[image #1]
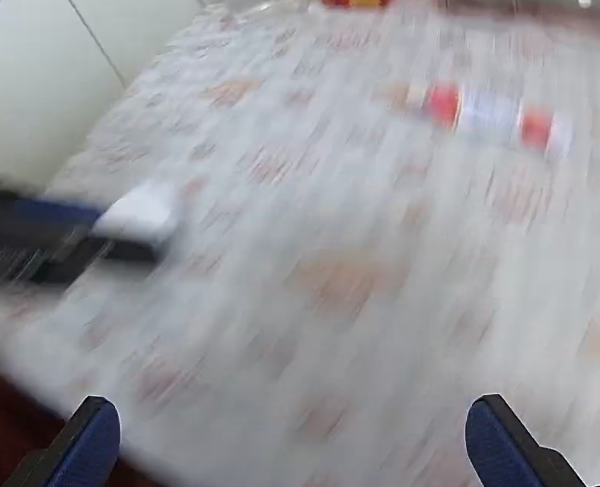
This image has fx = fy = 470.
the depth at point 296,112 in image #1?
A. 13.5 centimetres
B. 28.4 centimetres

B. 28.4 centimetres

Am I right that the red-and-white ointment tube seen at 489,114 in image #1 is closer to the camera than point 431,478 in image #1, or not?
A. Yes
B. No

B. No

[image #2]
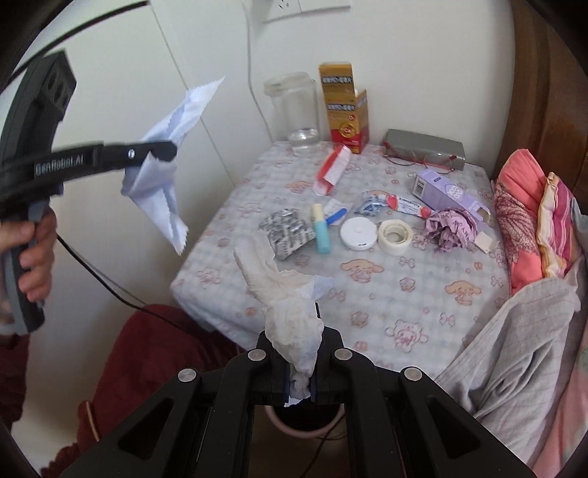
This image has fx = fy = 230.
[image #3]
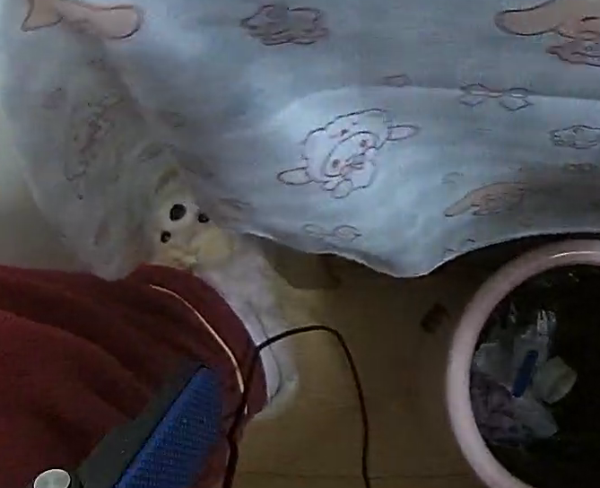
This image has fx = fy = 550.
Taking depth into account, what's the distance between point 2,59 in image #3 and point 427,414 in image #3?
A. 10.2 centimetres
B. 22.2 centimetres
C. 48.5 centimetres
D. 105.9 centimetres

C. 48.5 centimetres

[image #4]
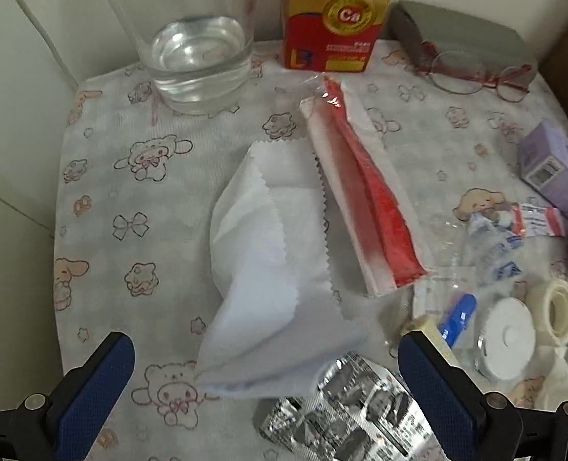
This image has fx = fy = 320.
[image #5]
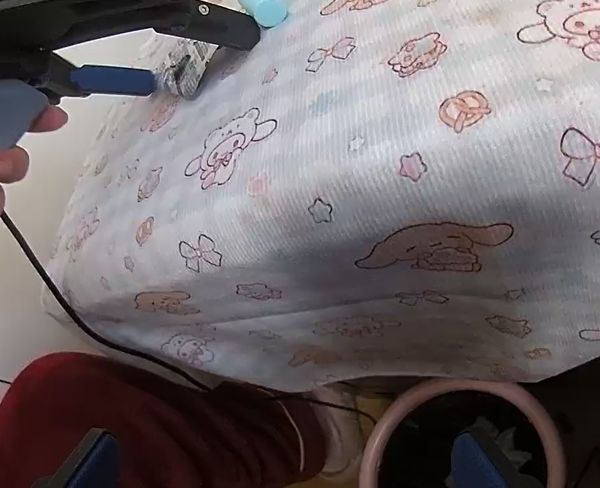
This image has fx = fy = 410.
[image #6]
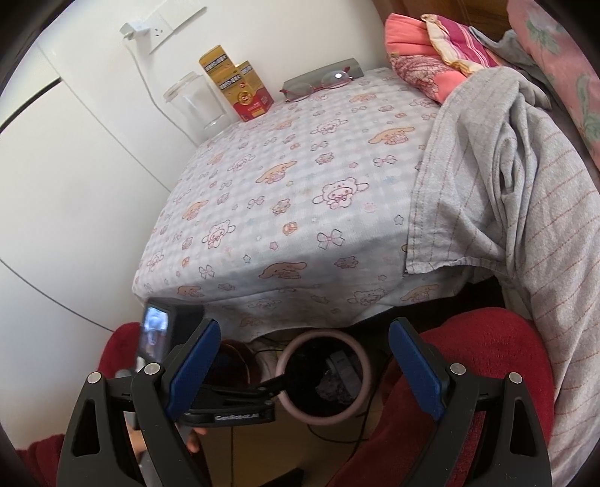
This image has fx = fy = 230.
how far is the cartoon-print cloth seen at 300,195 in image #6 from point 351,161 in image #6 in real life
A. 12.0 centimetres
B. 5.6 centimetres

B. 5.6 centimetres

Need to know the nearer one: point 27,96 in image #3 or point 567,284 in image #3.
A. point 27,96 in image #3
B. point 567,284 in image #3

A. point 27,96 in image #3

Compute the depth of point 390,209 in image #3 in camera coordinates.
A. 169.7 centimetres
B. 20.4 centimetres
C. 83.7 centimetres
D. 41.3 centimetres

B. 20.4 centimetres

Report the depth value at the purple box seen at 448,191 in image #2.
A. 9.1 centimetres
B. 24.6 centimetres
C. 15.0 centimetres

B. 24.6 centimetres

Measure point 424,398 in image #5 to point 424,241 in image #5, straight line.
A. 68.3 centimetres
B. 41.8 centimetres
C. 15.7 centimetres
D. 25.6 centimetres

D. 25.6 centimetres

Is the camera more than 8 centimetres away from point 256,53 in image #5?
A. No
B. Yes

B. Yes

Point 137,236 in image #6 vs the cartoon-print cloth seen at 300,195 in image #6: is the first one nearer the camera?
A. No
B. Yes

A. No

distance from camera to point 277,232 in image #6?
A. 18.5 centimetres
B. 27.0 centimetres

A. 18.5 centimetres

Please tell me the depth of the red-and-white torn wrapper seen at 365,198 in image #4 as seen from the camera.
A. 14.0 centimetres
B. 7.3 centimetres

A. 14.0 centimetres

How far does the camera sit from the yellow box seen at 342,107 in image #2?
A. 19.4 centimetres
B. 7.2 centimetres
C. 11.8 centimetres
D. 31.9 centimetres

D. 31.9 centimetres

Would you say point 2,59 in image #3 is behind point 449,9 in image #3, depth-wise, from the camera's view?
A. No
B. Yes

B. Yes

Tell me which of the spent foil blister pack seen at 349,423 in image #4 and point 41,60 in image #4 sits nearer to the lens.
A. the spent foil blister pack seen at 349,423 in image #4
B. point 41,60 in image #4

A. the spent foil blister pack seen at 349,423 in image #4

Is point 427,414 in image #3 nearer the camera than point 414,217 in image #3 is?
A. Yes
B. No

B. No

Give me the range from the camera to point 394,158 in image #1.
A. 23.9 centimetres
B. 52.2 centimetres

A. 23.9 centimetres

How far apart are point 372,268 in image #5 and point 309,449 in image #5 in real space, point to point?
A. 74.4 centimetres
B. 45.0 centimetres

B. 45.0 centimetres

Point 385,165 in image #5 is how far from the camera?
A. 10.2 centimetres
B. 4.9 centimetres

A. 10.2 centimetres

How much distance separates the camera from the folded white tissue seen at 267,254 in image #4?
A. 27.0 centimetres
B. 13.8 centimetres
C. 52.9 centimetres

B. 13.8 centimetres

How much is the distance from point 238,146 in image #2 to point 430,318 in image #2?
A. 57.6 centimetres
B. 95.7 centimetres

A. 57.6 centimetres

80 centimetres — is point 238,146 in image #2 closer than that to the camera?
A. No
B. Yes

B. Yes

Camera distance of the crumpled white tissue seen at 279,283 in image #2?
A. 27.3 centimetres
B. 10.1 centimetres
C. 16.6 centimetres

B. 10.1 centimetres

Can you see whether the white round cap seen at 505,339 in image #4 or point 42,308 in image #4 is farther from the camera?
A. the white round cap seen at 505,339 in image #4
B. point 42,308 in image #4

B. point 42,308 in image #4

